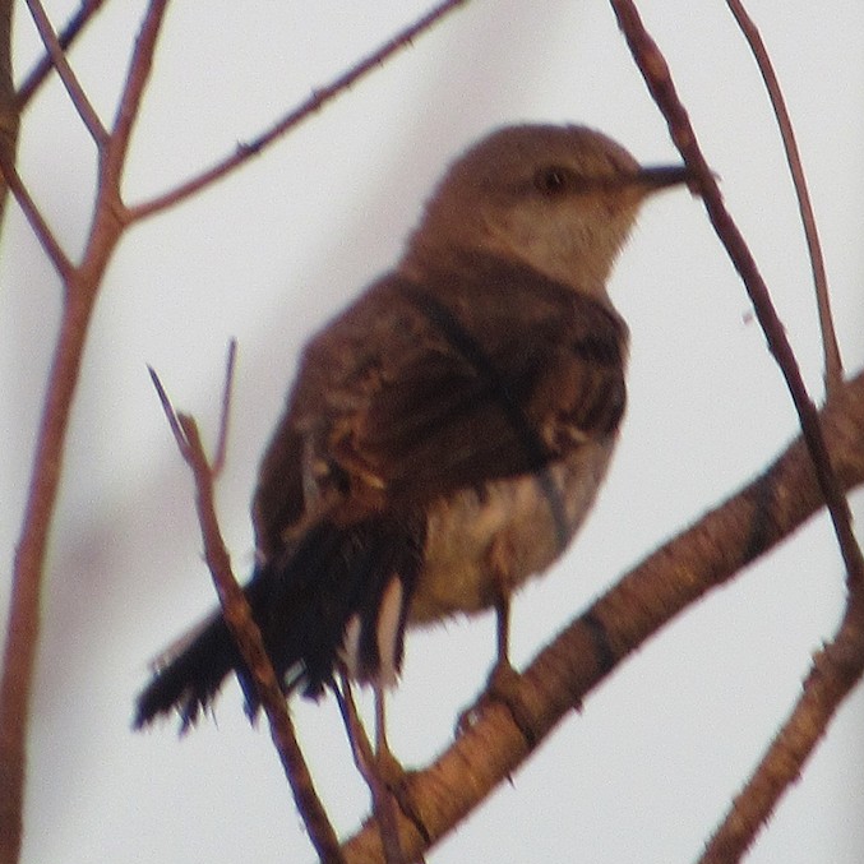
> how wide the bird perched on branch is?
0.083 metres
